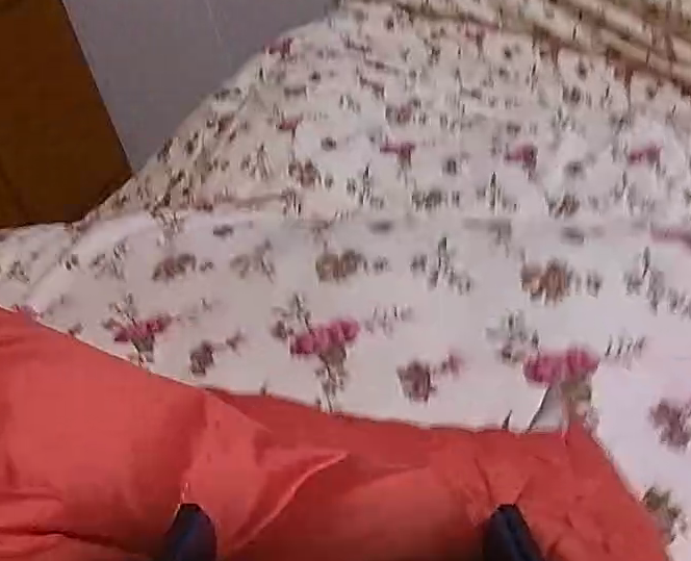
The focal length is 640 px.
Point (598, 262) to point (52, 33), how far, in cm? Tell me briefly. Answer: Approximately 157.7 centimetres.
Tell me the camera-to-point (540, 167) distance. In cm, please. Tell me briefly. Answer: I'd estimate 45.5 centimetres.
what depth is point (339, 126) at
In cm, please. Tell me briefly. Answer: Close to 51.9 centimetres.
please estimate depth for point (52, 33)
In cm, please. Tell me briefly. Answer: 143.2 centimetres, roughly.
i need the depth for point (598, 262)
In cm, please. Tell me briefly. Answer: It's about 26.3 centimetres away.
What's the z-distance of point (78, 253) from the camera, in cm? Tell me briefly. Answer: That's 35.8 centimetres.
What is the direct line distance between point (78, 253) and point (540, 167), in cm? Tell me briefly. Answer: Just about 32.3 centimetres.
